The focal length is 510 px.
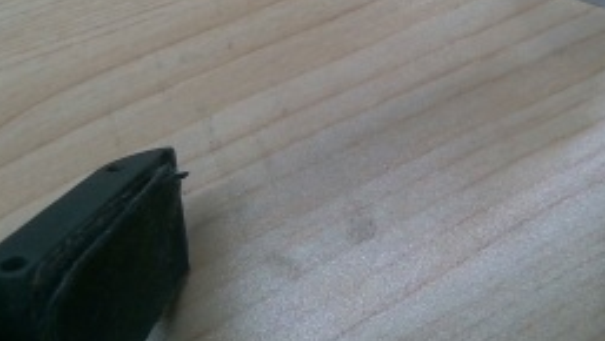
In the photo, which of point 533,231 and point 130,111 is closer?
point 533,231

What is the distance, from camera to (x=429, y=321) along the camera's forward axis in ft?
0.30

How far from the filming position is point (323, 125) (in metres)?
0.11

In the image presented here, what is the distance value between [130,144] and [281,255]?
0.04 meters

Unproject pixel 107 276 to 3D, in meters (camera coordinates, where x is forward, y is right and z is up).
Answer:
(0.069, -0.024, -0.013)

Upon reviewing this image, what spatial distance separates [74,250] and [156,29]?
0.07 meters

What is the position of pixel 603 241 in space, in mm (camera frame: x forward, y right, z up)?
(91, 57, -14)

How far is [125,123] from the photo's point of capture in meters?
0.12

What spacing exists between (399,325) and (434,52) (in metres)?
0.06

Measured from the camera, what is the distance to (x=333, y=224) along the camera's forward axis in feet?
0.33

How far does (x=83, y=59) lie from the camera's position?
12.4 centimetres

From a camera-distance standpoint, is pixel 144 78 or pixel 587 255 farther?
pixel 144 78

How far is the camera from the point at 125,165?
3.19 inches

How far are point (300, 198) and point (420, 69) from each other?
4.0cm

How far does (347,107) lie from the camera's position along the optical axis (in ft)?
0.36

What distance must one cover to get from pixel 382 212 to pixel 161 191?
1.63 inches

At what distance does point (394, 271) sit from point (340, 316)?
13mm

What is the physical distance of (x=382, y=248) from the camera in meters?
0.10

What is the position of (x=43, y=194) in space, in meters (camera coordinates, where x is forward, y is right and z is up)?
(0.111, -0.052, -0.005)

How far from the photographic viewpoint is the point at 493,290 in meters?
0.09

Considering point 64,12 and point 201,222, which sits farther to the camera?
point 64,12
